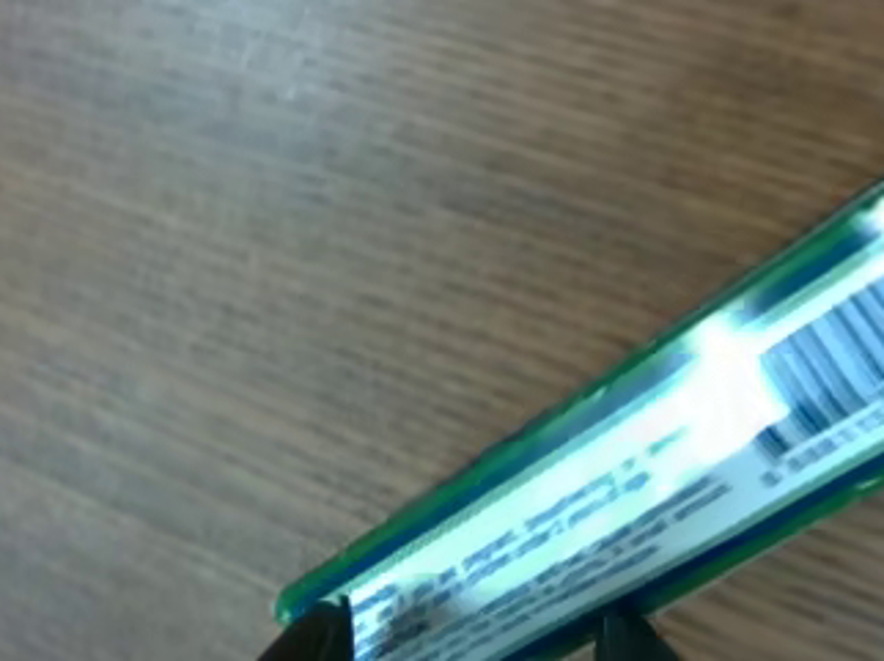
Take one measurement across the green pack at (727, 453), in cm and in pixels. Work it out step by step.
Actual size ≈ 2.2 cm
Opposite edges: (664, 339), (776, 541)
Size in the image = √((776 − 664)² + (541 − 339)²) = 231 px
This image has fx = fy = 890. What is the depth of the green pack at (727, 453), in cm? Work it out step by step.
Depth = focal length × actual size / size in the image = 890 × 2.2 / 231 = 8.5 cm
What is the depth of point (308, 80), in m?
0.13
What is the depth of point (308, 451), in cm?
14.1
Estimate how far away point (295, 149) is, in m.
0.13
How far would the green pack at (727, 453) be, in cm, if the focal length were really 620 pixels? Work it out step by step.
Depth = focal length × actual size / size in the image = 620 × 2.2 / 231 = 5.9 cm
